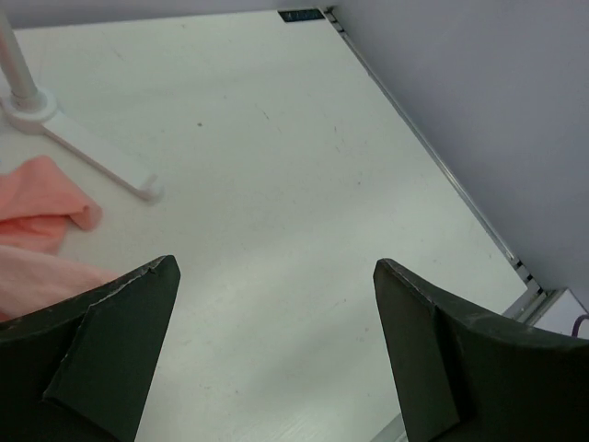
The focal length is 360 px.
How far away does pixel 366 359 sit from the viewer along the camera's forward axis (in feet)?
1.520

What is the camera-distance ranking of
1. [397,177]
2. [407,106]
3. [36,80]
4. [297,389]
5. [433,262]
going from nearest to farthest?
[297,389] < [36,80] < [433,262] < [397,177] < [407,106]

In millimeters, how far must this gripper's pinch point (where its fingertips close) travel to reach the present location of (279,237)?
343

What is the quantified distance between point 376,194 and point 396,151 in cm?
11.2

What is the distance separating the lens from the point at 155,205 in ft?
1.475

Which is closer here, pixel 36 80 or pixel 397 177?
pixel 36 80

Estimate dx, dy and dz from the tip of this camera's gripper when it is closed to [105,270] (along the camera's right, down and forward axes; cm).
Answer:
(-19.4, 3.3, 24.3)

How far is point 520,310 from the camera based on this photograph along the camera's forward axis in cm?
59.8

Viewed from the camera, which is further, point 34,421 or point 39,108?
point 39,108

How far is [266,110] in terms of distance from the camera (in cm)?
57.6

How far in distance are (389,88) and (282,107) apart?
11.23 inches

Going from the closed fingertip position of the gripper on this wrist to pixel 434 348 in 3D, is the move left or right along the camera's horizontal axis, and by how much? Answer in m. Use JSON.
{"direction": "right", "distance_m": 0.042}

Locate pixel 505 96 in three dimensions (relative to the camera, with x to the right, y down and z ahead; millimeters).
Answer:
(379, -223, 622)

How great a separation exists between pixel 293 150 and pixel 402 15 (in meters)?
0.404

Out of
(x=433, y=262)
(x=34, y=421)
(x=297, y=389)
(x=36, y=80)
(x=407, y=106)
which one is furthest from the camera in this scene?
(x=407, y=106)

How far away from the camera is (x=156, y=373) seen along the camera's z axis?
377 mm

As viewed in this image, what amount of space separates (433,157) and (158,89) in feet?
1.594

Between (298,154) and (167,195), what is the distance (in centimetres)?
21.1

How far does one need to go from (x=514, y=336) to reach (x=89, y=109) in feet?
1.747

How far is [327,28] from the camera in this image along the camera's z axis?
0.719 m

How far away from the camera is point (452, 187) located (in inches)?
25.86

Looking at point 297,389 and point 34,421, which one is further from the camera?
point 297,389

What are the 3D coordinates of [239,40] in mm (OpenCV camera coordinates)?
(-82, -316, 618)

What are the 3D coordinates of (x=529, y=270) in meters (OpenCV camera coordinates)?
(0.463, 0.088, 0.683)

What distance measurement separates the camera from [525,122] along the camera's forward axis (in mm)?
613

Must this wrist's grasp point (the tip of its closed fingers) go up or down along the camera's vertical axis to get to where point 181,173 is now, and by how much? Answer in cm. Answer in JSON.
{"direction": "up", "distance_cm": 8.4}

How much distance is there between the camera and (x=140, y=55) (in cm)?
53.3
